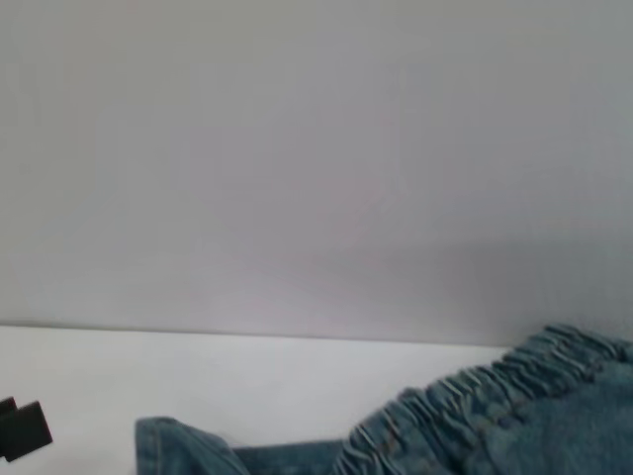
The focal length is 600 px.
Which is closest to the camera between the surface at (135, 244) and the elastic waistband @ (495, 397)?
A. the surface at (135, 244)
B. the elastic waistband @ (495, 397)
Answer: B
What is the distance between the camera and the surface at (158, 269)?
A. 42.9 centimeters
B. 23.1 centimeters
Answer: A
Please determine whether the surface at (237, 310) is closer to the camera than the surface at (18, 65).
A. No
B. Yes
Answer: A
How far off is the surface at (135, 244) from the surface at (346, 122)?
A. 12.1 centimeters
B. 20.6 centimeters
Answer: B
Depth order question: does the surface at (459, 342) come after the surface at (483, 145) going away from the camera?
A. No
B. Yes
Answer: B
